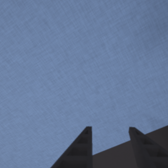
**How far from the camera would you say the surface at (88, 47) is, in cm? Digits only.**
22.3

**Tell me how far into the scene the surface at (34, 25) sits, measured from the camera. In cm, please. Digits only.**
22.1

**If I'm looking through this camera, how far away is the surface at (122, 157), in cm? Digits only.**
123.6

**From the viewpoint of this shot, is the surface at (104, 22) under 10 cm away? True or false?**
false

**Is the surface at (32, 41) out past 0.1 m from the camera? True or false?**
true

